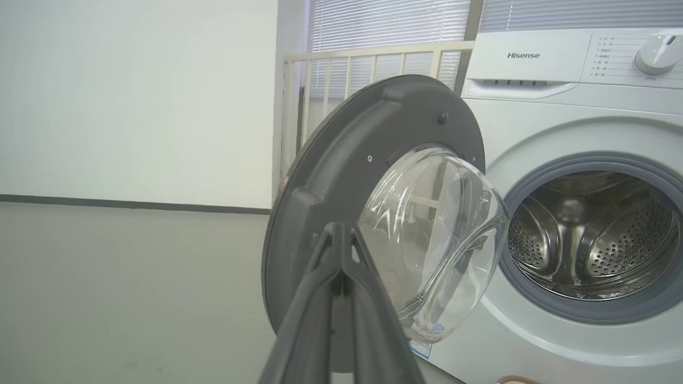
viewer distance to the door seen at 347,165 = 11 in
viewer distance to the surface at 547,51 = 19 in
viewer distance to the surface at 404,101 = 12 in
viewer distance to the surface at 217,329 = 32 in
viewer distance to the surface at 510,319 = 24 in
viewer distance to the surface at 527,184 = 21 in
